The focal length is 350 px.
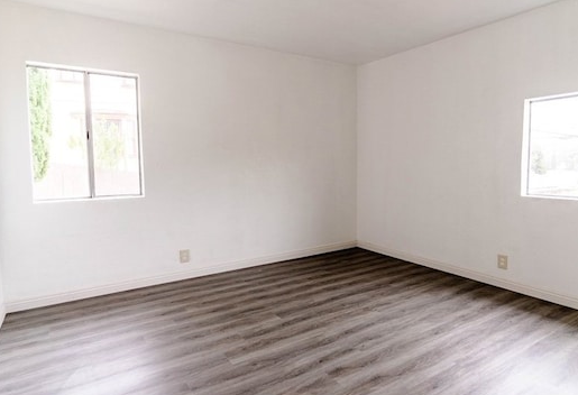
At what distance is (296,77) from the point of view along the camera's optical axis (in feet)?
14.5

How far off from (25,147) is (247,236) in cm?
223

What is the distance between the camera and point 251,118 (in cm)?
414

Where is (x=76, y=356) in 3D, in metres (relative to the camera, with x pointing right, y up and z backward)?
(-1.36, -1.02, -2.41)

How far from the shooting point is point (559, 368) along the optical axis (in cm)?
201

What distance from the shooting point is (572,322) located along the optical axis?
8.35 ft

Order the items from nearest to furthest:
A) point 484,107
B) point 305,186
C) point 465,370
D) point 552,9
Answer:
point 465,370 < point 552,9 < point 484,107 < point 305,186

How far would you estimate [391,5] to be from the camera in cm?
285

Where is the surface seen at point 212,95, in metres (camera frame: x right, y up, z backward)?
(-0.82, 1.11, -3.89)

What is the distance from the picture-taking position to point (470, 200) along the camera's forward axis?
3.55m

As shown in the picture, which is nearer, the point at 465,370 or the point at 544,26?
the point at 465,370

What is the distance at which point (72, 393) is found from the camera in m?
2.03

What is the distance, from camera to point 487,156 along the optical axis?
336 centimetres

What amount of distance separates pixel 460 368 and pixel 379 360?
480mm

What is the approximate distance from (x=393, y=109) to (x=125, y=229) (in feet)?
11.0

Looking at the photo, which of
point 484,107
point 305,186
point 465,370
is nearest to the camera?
point 465,370

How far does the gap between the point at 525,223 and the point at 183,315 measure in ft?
10.3

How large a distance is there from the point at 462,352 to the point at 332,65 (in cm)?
376

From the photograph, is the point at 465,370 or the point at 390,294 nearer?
the point at 465,370

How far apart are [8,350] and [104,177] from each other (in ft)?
5.25

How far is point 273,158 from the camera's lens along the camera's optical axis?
4.32 metres

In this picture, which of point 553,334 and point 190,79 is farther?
point 190,79

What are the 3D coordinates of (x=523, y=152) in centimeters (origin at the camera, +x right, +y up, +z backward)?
(218, 42, -307)
